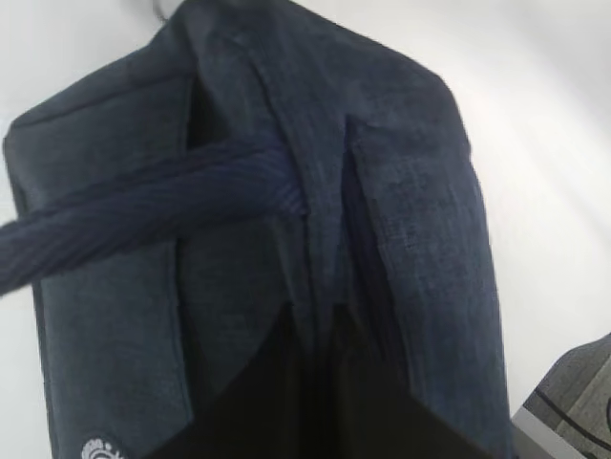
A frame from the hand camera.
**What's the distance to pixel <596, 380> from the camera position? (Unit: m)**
Around 1.25 m.

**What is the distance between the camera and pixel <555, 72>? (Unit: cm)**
Close to 41 cm.

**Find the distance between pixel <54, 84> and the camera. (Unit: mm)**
Roughly 299 mm from the viewpoint.

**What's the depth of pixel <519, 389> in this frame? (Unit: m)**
Estimated at 0.39 m.

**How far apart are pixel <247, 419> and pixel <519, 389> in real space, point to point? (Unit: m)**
Straight line: 0.38 m.

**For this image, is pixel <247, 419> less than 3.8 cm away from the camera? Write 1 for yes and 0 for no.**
0

